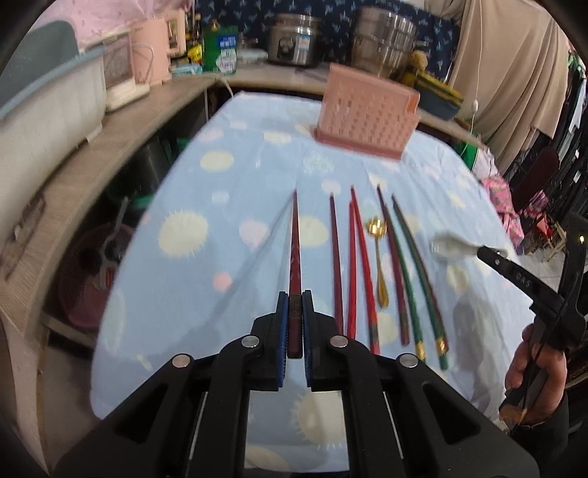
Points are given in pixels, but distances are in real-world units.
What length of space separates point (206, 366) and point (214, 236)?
189 millimetres

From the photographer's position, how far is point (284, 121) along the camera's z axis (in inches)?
16.46

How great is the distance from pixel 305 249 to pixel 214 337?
0.429ft

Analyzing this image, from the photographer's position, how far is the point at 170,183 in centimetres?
27.8

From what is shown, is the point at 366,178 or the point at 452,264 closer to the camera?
the point at 452,264

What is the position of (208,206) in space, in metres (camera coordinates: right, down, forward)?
(-0.105, -0.039, 0.260)

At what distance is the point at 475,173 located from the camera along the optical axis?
2.576ft

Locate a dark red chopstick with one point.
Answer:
(295, 257)

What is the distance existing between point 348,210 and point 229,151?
20.5 centimetres

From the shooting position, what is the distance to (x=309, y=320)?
92mm

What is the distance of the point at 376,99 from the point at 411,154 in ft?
0.64

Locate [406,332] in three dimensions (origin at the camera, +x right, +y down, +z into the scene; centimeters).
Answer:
(11.5, 9.6, 19.8)

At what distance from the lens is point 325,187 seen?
311mm

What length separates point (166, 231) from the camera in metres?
0.23

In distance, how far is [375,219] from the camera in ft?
0.91

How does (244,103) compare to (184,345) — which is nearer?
(184,345)

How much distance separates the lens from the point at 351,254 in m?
0.25

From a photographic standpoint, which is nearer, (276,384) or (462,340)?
(276,384)
